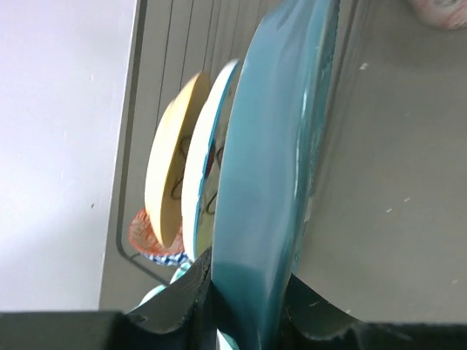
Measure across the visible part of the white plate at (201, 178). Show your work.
Physical size ≈ 15.8 cm
Edge pixels: (189, 257), (220, 73)
Size in the image = √((220 - 189)² + (257 - 73)²) = 187 px
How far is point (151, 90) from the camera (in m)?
0.556
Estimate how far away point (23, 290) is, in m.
0.584
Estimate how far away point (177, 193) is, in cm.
31.7
